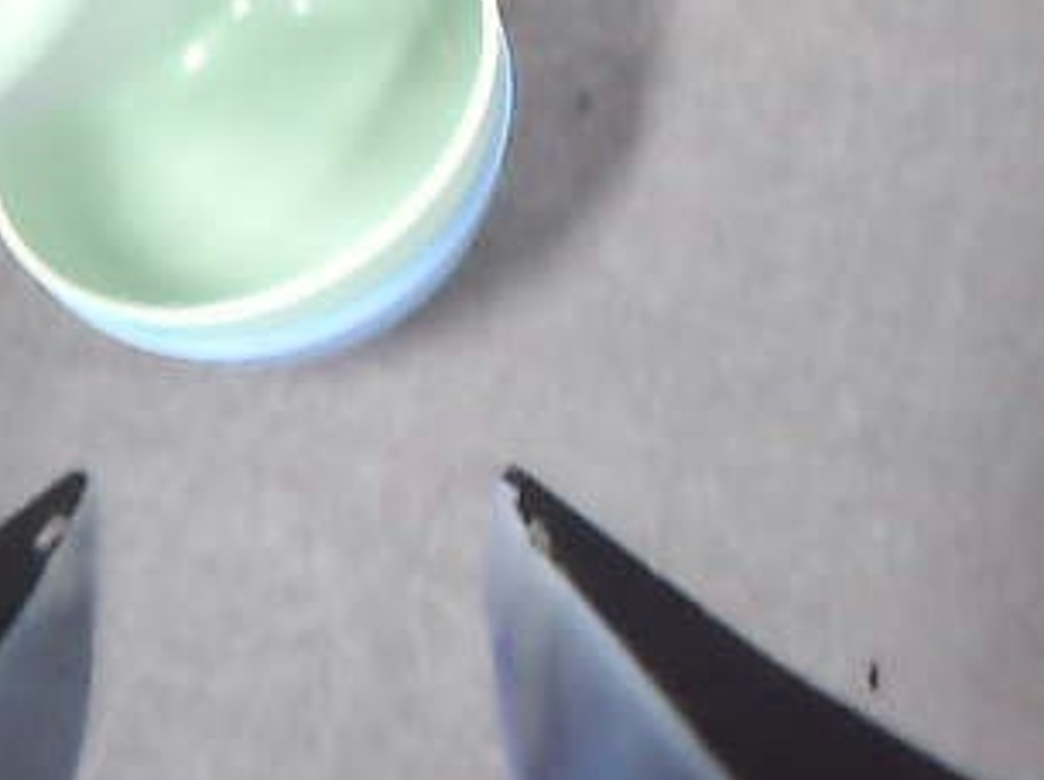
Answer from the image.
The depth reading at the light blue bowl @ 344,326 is 0.362 meters.
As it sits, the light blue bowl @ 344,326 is 0.063 meters tall.
